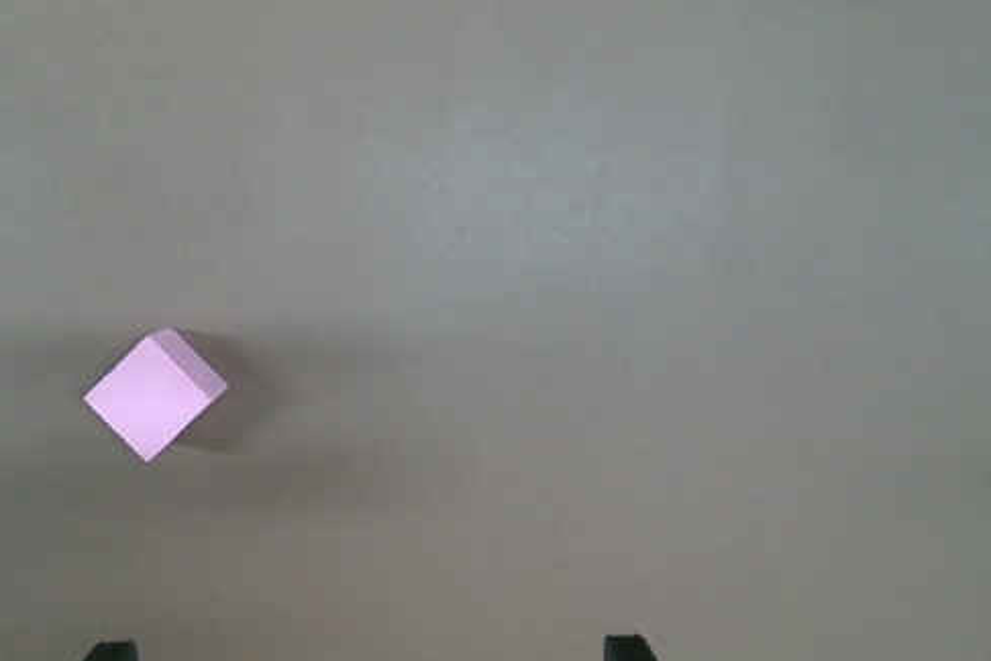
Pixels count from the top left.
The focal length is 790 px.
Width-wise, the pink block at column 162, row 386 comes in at 7.5 centimeters.
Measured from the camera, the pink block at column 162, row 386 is 51.4 centimeters away.
